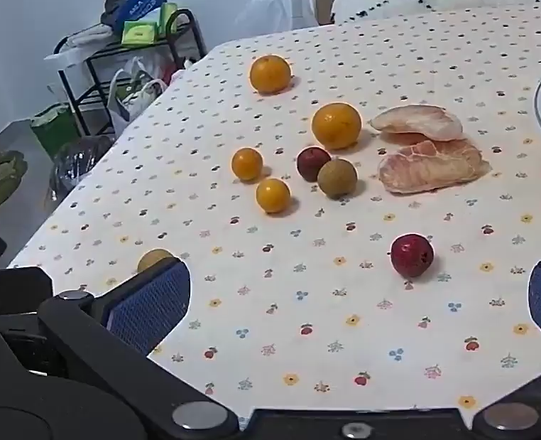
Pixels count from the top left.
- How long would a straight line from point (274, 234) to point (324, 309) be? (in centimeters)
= 8.1
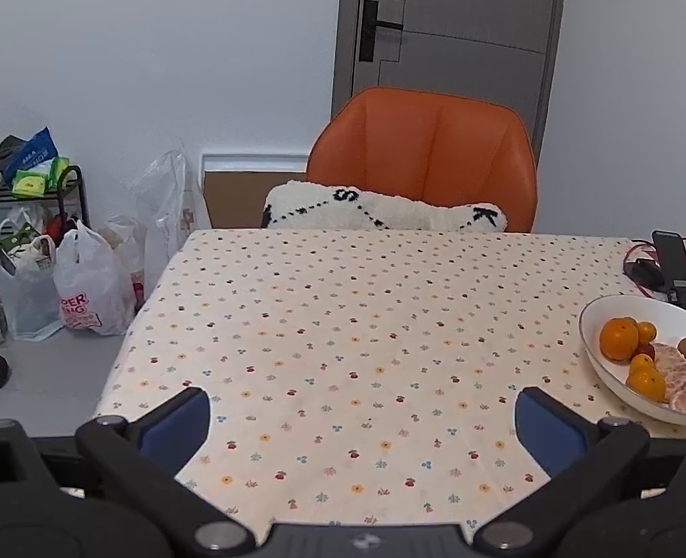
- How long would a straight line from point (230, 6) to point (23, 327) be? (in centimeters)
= 137.7
